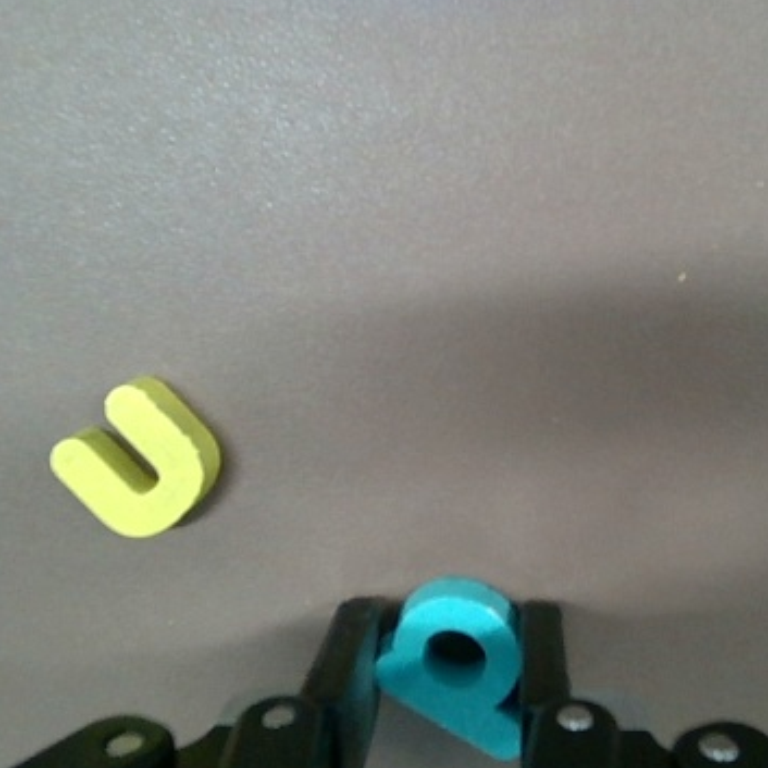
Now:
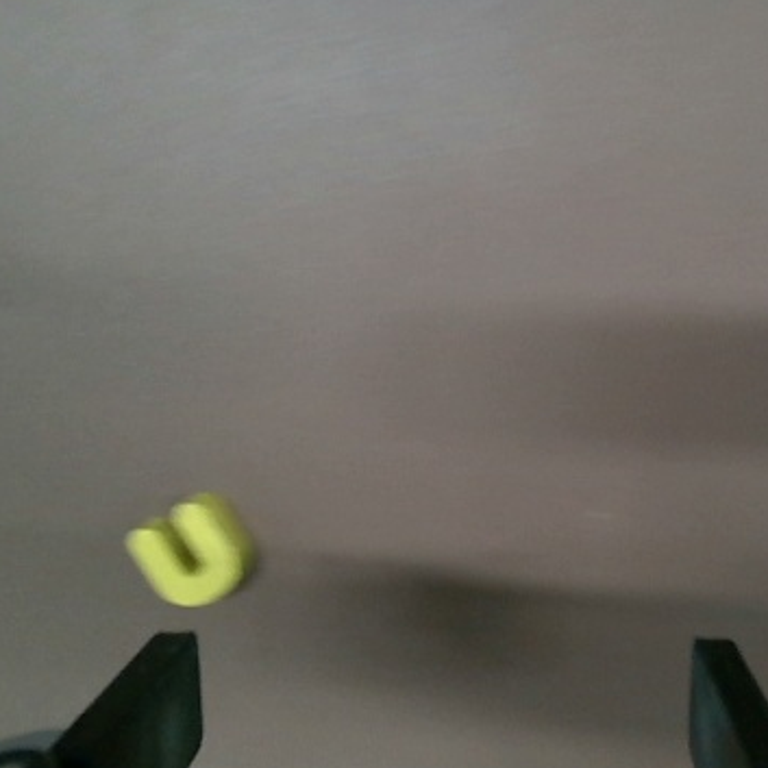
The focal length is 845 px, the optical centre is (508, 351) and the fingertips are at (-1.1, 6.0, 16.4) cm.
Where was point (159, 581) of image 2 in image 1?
[102, 508]
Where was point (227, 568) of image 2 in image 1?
[190, 464]
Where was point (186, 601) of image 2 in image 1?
[139, 530]
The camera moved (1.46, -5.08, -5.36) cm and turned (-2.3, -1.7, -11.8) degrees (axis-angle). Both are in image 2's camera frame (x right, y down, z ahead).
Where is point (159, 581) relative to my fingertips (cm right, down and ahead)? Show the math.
Match in image 1: (102, 508)
Lens distortion: small
With the camera's turn undone = (102, 508) rotated by (2.3, 1.7, 11.8) degrees = (115, 390)
Shift in y = 390 − 581 = -191 px
Pixels from centre = 390 − 351 = 39 px
Depth = (focal length × move down − pixels from centre × move ahead) ÷ shift = (845 × (-5.08) − 39 × (-5.36)) ÷ (-191) = (-4292.6 − (-209.04)) ÷ (-191) = -4083.56 ÷ (-191) = 21.4 cm
Right of the camera = (x − centre x) × depth ÷ focal length = (159 − 508) × 21.4 ÷ 845 = -8.8 cm
Down from the camera = (y − centre y) × depth ÷ focal length = (581 − 351) × 21.4 ÷ 845 = 5.8 cm
Offset = (right, down, depth) − fingertips = (-8.8, 5.8, 21.4) − (-1.1, 6.0, 16.4) = (-7.7, -0.2, 5.0) cm
If I closed now, would that point be between the fingertips? no
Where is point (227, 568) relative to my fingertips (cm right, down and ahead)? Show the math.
Match in image 1: (190, 464)
Lens distortion: small
With the camera's turn undone = (190, 464) rotated by (2.3, 1.7, 11.8) degrees = (206, 365)
Shift in y = 365 − 568 = -203 px
Pixels from centre = 365 − 351 = 14 px
Depth = (focal length × move down − pixels from centre × move ahead) ÷ shift = (845 × (-5.08) − 14 × (-5.36)) ÷ (-203) = (-4292.6 − (-75.04)) ÷ (-203) = -4217.56 ÷ (-203) = 20.8 cm
Right of the camera = (x − centre x) × depth ÷ focal length = (227 − 508) × 20.8 ÷ 845 = -6.9 cm
Down from the camera = (y − centre y) × depth ÷ focal length = (568 − 351) × 20.8 ÷ 845 = 5.3 cm
Offset = (right, down, depth) − fingertips = (-6.9, 5.3, 20.8) − (-1.1, 6.0, 16.4) = (-5.8, -0.7, 4.4) cm
If I closed now, would that point be between the fingertips? no
